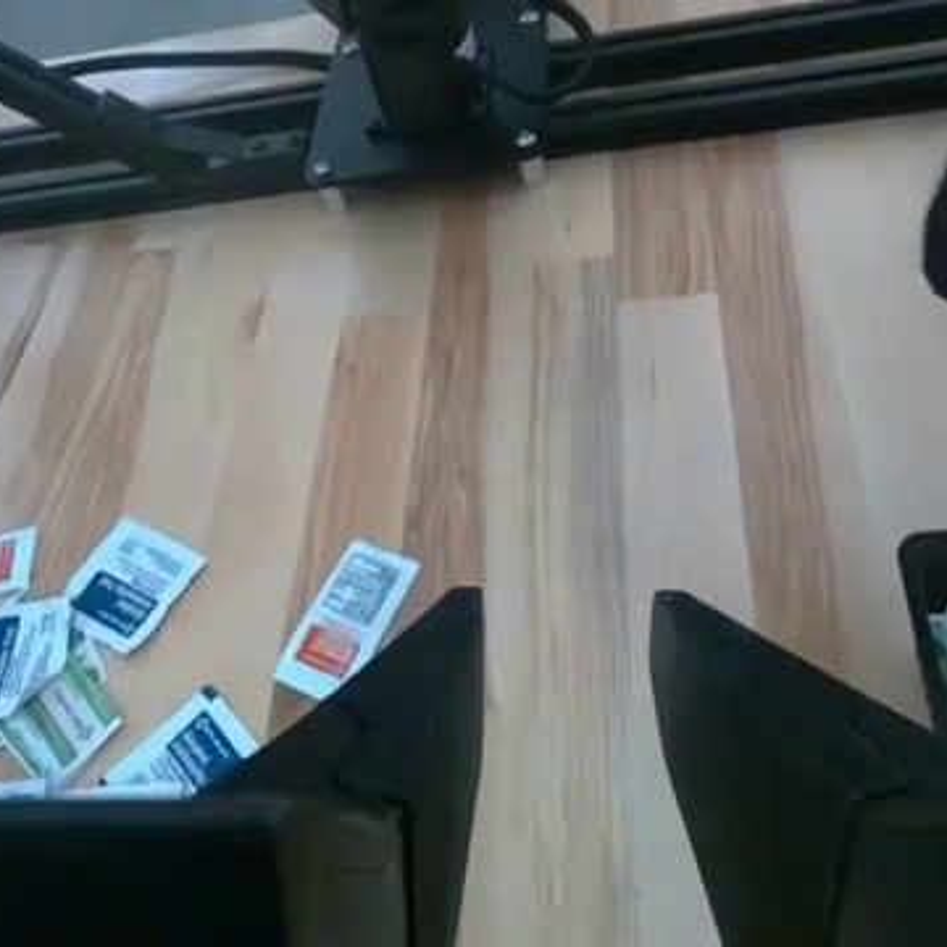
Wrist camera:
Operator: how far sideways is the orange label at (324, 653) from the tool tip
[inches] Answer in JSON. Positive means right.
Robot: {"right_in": -2.8}
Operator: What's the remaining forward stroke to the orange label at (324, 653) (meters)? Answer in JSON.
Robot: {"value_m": 0.179}
